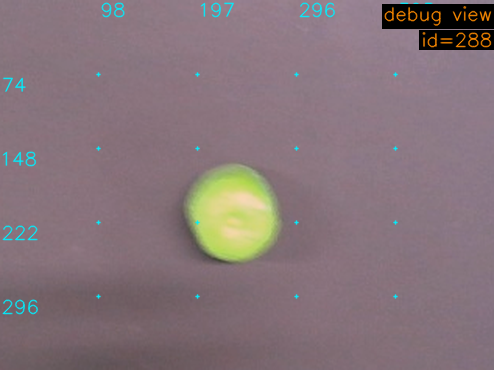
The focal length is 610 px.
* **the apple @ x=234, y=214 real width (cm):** 7.1
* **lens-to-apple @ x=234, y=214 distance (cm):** 44.3
